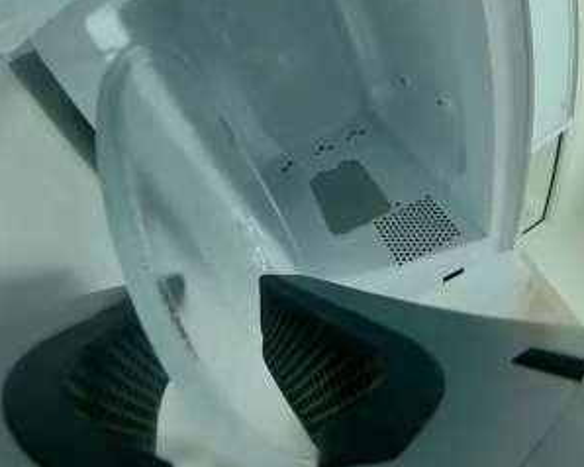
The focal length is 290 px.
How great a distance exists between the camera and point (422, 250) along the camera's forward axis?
282mm

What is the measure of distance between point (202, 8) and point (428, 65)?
251 millimetres

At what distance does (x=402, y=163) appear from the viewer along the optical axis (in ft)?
1.162

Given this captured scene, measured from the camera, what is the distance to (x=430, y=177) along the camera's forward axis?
326 mm

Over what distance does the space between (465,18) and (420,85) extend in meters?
0.131

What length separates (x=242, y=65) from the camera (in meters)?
0.326

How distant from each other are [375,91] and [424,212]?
18.2 centimetres

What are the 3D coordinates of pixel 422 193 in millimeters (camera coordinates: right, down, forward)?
(140, -37, 318)

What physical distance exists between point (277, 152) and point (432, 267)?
10.25 inches

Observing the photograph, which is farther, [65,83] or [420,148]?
[420,148]

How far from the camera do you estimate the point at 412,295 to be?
28.7 centimetres

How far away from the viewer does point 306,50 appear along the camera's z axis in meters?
0.335

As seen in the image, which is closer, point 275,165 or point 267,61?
point 267,61

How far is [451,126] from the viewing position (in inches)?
9.59

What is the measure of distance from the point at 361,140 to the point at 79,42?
0.377 metres

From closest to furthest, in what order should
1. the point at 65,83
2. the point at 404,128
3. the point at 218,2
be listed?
the point at 65,83, the point at 218,2, the point at 404,128

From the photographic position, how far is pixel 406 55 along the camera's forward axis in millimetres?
255

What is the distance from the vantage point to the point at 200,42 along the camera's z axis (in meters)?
0.288

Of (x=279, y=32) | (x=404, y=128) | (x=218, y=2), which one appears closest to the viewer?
(x=218, y=2)

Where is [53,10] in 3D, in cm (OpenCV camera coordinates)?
(-8.8, -8.0, 6.6)

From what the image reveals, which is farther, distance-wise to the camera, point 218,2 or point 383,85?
point 383,85

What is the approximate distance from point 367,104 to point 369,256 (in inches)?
9.13

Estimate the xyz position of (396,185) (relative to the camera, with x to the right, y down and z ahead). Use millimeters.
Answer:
(119, -50, 338)
